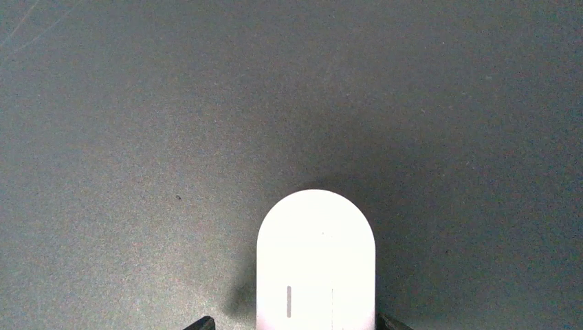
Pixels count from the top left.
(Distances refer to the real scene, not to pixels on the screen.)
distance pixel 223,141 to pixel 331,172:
4.5 centimetres
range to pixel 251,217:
11.8 centimetres
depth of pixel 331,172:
11.5 centimetres
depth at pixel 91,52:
13.0 centimetres
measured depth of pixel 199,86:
12.3 centimetres
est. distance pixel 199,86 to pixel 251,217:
5.8 centimetres
